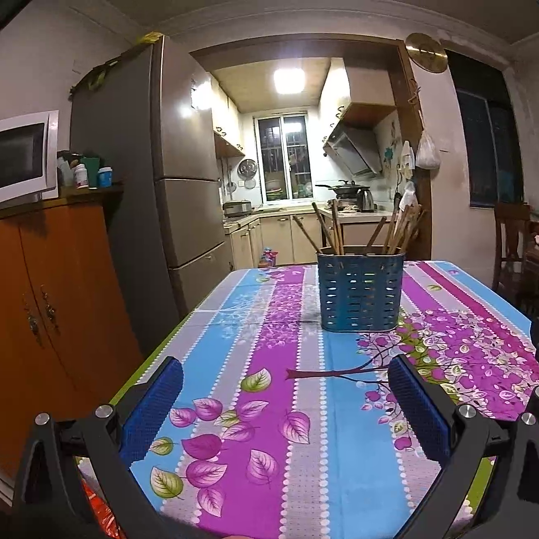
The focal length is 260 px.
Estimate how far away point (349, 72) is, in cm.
138.2
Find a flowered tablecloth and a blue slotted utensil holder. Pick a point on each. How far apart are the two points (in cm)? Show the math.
Flowered tablecloth: at (268, 373), depth ≈ 36.3 cm
Blue slotted utensil holder: at (360, 289), depth ≈ 41.5 cm
Gap across the image ≈ 19.6 cm
Depth gap = 41.5 − 36.3 = 5.2 cm
Total distance = √(gap across the image² + depth gap²) = √(19.6² + 5.2²) = 20.3 cm
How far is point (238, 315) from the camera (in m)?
0.559
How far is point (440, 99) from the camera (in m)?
1.160
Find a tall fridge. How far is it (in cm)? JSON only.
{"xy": [160, 187], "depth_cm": 83.2}
